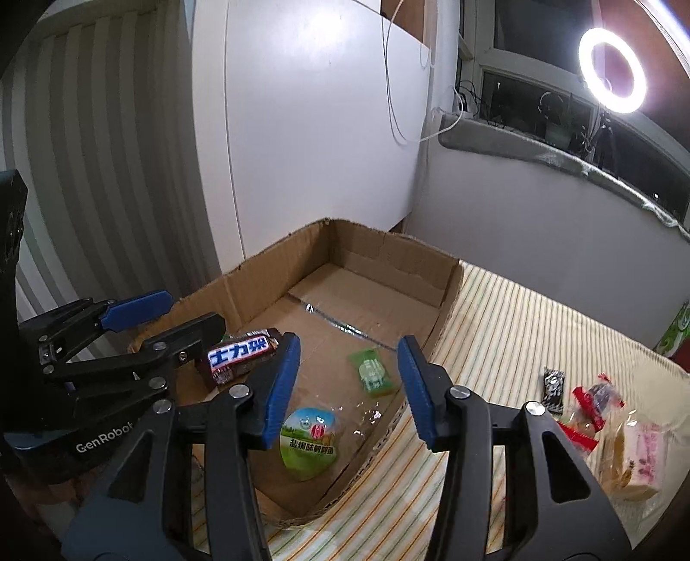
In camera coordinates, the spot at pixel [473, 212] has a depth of 69.2 centimeters.
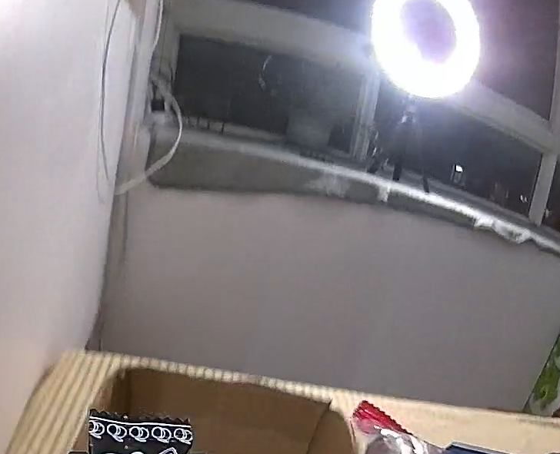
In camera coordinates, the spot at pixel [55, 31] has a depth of 28.0 centimeters.
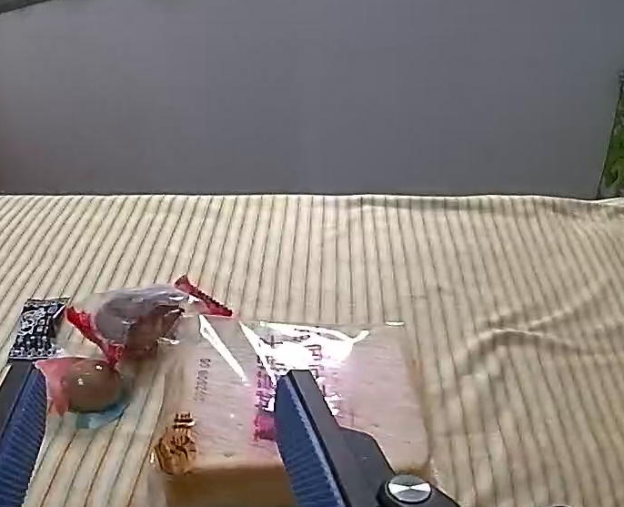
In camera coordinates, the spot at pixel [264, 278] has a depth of 34.2 centimeters.
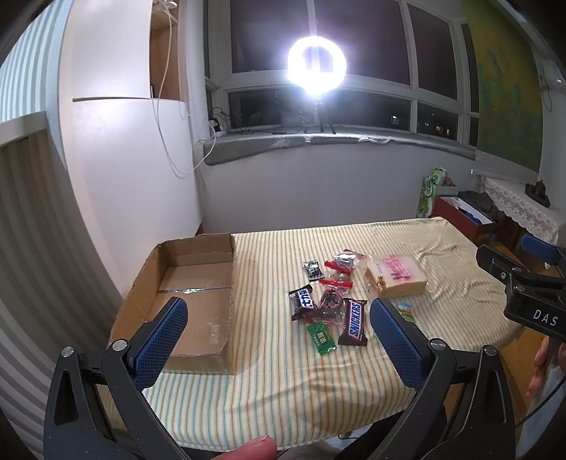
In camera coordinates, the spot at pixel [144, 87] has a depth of 38.4 centimeters.
